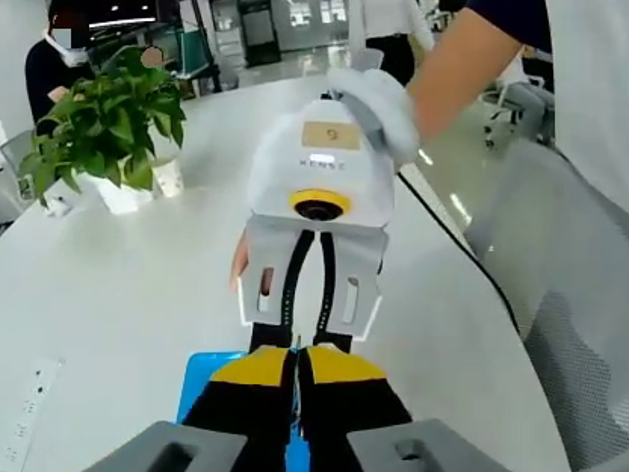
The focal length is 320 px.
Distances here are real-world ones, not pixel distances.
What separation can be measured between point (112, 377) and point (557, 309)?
522 mm

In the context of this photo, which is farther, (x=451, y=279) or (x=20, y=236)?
(x=20, y=236)

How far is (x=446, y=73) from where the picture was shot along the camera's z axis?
0.856ft

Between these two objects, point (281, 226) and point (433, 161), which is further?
point (433, 161)

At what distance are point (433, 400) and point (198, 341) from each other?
265 millimetres

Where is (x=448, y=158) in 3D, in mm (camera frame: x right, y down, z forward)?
(1086, -603, 2357)

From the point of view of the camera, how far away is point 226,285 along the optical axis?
1.380 ft

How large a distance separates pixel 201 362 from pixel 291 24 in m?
6.03

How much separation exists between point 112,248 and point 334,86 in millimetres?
546

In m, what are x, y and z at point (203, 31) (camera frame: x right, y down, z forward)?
(-0.613, -1.140, 1.439)

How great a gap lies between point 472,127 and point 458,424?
3.15m

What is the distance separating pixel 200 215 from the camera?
576 millimetres

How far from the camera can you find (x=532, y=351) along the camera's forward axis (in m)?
0.29

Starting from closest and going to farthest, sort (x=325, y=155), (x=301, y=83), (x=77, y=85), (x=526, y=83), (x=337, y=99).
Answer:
(x=325, y=155)
(x=337, y=99)
(x=77, y=85)
(x=301, y=83)
(x=526, y=83)

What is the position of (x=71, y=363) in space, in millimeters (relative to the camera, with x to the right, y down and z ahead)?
(-320, 184, 314)

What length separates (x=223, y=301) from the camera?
39.8 cm

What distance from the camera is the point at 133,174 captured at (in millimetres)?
522

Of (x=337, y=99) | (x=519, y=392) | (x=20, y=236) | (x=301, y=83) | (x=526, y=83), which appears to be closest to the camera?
(x=337, y=99)

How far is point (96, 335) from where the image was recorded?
35.6cm

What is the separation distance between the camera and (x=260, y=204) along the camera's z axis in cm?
15.7

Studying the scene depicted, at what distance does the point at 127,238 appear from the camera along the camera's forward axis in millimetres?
544

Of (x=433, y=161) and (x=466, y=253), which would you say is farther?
(x=433, y=161)

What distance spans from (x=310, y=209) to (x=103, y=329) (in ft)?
1.30
